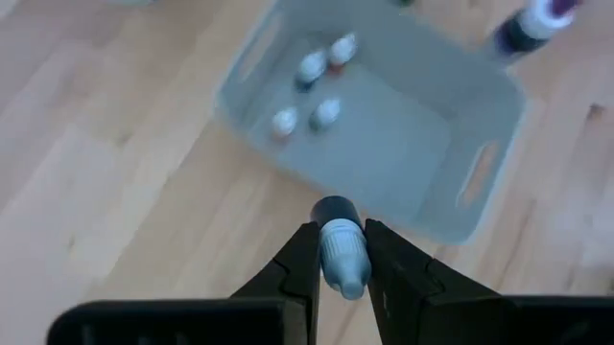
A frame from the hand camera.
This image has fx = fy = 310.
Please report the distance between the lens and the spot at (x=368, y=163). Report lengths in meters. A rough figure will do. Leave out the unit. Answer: 0.28
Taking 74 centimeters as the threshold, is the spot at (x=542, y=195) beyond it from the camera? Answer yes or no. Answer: No.
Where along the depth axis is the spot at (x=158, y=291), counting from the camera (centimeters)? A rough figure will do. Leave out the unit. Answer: 24
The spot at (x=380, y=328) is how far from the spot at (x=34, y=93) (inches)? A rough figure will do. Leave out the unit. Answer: 12
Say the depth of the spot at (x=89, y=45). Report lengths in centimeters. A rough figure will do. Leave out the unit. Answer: 26
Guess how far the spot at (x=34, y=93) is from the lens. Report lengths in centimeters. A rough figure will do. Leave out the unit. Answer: 24
